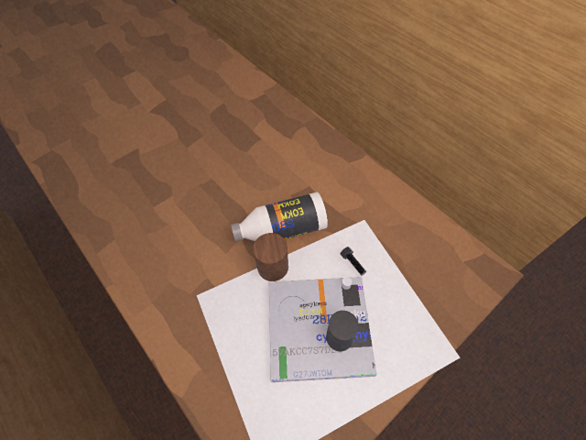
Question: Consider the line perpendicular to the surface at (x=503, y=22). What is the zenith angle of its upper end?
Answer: 90°

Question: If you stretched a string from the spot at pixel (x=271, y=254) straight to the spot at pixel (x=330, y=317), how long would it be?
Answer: 0.130 m

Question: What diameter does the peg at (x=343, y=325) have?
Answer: 0.040 m

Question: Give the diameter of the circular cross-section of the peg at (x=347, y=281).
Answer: 0.015 m

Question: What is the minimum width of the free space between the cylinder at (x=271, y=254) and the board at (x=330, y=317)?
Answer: 0.006 m

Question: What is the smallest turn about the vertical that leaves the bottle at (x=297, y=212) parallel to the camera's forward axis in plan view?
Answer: 75°

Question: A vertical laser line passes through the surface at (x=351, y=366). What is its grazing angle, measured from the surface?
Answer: 90°

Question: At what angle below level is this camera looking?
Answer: 59°

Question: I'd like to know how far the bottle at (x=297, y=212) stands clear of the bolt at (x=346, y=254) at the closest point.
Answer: 0.047 m

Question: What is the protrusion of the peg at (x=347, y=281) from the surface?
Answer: 0.014 m

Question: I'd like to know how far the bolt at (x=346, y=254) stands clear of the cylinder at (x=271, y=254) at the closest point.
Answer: 0.087 m

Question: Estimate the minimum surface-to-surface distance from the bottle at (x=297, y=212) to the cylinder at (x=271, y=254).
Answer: 0.007 m

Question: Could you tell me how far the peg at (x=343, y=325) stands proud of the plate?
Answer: 0.066 m

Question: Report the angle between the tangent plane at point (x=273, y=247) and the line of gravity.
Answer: 90°

